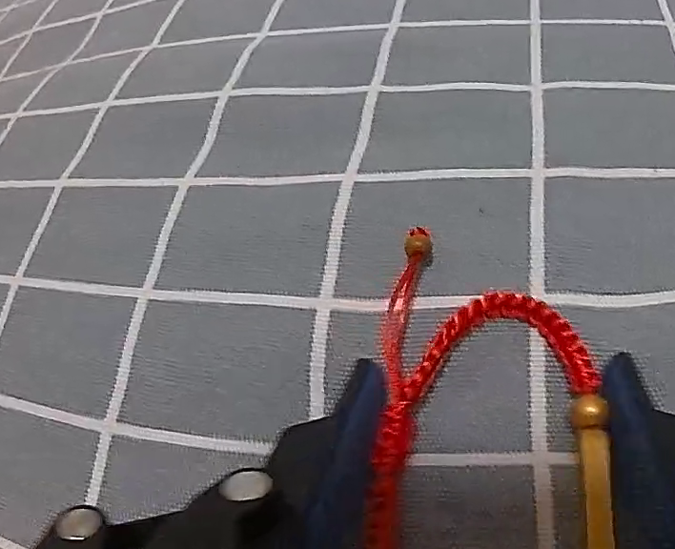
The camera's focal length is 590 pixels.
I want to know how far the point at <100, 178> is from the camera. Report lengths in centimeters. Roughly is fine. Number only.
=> 18
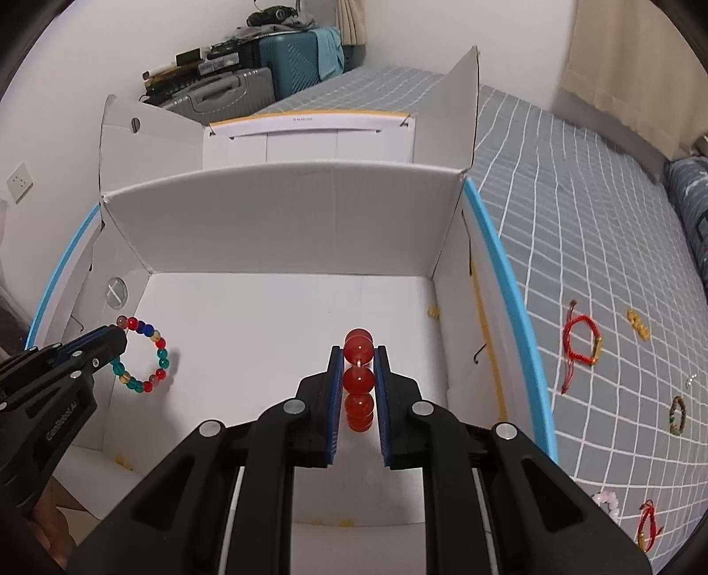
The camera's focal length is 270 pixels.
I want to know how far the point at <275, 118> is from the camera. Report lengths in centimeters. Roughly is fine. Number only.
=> 35
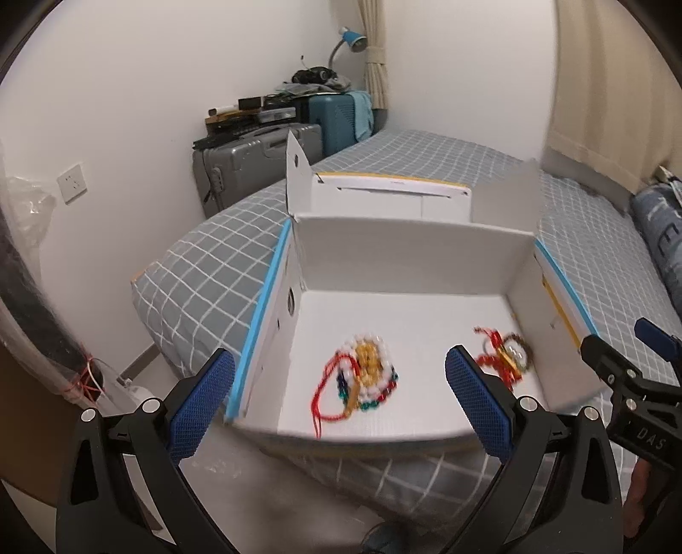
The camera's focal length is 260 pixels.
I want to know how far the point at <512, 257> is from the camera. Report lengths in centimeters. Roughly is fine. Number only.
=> 31
